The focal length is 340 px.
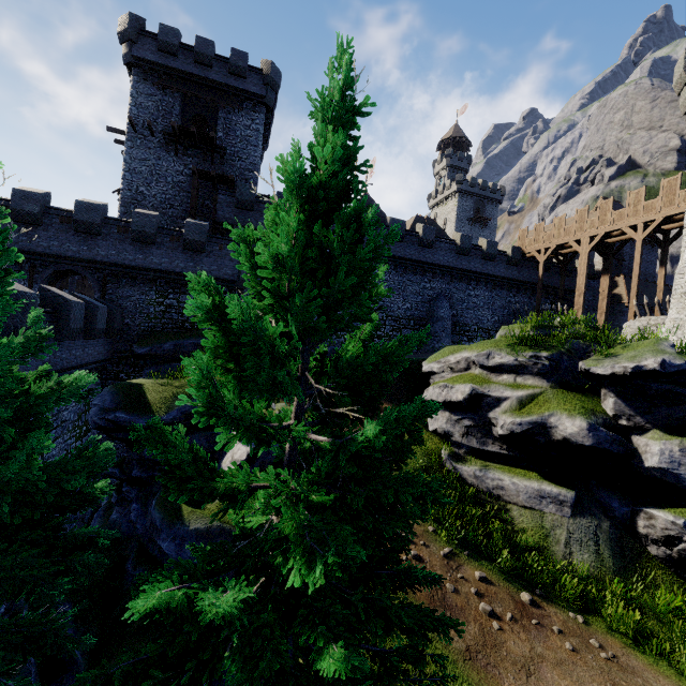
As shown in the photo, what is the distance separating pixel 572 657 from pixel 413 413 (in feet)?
31.4

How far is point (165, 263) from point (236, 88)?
16.4m

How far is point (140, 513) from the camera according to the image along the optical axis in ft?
42.3

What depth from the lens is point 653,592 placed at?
10.4 metres

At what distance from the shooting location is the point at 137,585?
18.6 ft

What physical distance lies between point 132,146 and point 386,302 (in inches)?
919

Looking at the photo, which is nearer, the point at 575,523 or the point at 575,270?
the point at 575,523

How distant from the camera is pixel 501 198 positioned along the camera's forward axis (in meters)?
68.9

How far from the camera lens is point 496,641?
8367 mm

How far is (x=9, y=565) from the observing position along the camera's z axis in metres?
5.39

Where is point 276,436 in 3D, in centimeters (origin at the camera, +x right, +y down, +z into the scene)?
(-86, 121, 441)

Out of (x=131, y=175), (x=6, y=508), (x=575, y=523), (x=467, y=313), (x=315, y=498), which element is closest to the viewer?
(x=315, y=498)

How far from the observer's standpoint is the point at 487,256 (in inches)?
1300

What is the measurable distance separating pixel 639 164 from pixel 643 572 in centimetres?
9973

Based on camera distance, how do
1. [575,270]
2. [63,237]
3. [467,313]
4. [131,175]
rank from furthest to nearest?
[575,270]
[467,313]
[131,175]
[63,237]

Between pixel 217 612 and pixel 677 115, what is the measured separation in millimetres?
113868

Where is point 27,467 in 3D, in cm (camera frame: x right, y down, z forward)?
(-500, 198, 544)

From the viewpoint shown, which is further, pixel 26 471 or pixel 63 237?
pixel 63 237

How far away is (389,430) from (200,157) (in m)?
30.8

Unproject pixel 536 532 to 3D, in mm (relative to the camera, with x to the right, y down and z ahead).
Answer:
(6694, 6545, 11867)

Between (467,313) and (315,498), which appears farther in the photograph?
(467,313)

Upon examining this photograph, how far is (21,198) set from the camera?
64.2 ft

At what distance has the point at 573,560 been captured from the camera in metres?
11.2
